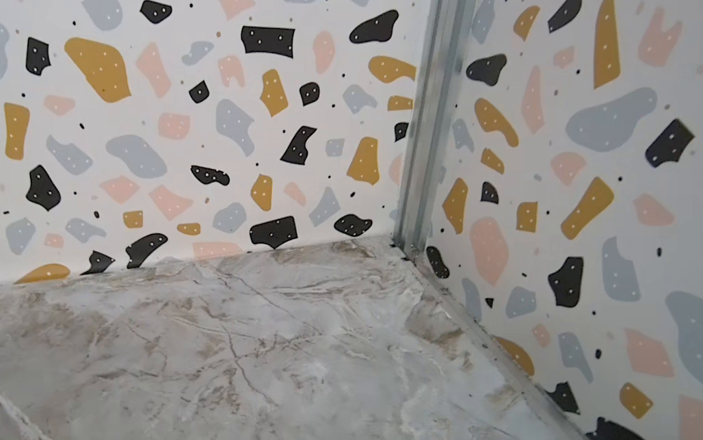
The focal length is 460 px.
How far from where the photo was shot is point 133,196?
17.91 inches

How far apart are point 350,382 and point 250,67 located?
0.29 metres

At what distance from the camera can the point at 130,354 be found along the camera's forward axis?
34.6cm

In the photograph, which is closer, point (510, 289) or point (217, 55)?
point (217, 55)

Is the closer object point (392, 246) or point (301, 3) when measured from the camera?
point (301, 3)

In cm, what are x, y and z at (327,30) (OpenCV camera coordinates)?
(-2.8, -17.0, 47.4)

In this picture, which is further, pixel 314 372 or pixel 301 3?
pixel 301 3

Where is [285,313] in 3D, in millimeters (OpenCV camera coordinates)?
(-62, 81, 417)

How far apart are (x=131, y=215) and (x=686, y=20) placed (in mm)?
458

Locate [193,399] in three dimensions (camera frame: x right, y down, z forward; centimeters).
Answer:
(-11.7, 12.5, 31.6)

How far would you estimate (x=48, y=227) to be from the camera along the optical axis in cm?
42.9

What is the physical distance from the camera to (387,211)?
59.1 cm

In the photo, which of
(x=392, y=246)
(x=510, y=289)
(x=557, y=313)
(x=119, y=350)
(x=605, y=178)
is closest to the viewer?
(x=119, y=350)

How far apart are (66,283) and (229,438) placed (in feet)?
0.83

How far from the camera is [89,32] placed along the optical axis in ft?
1.26

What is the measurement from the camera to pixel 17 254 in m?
0.42

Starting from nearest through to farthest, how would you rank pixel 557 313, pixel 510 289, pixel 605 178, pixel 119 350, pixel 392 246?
pixel 119 350 → pixel 605 178 → pixel 557 313 → pixel 510 289 → pixel 392 246

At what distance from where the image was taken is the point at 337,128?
1.709 feet

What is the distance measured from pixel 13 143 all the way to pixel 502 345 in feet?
1.67

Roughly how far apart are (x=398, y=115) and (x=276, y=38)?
15.9 centimetres

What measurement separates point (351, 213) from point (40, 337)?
363mm

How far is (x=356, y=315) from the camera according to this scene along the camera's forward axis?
427 millimetres

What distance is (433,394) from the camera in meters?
0.36
